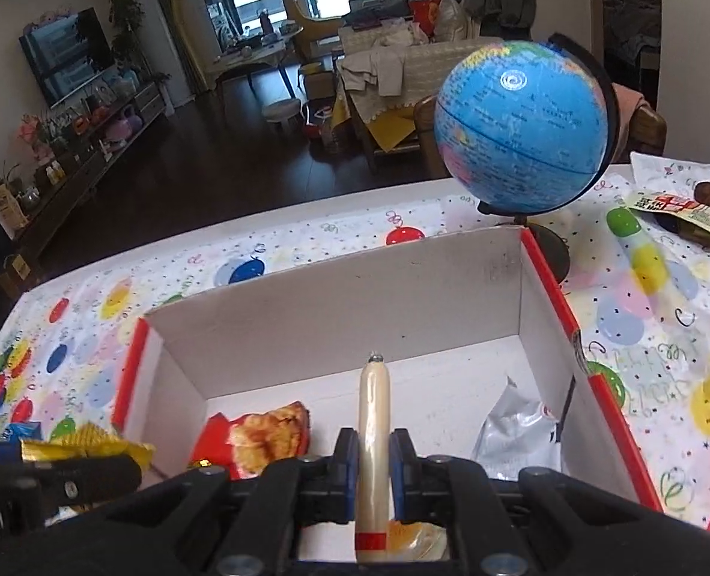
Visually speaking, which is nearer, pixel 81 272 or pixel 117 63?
pixel 81 272

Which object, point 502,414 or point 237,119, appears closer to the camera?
point 502,414

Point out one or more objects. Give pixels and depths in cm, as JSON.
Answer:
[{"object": "red chip bag", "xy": [264, 435], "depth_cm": 27.0}, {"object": "silver packet", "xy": [516, 435], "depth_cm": 24.3}, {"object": "globe", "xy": [522, 129], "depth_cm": 27.1}, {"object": "pale sausage stick", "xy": [373, 435], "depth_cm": 13.3}]

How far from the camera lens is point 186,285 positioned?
20.28 inches

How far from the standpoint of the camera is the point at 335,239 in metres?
0.507

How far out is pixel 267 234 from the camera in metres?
0.551

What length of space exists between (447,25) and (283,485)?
6.902ft

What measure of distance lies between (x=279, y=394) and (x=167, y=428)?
102 millimetres

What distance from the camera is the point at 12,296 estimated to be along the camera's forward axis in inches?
76.27

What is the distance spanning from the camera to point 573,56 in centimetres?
27.6

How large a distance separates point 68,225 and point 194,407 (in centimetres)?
313.5

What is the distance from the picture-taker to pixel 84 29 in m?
3.057

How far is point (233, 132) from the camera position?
3136 millimetres

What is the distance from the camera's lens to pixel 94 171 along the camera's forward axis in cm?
290.6

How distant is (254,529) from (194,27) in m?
5.208

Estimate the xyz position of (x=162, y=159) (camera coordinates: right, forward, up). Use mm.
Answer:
(-1475, 3134, 1010)

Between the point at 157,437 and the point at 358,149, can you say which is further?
the point at 358,149

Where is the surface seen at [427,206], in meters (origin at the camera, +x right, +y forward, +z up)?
(0.085, 0.517, 0.096)
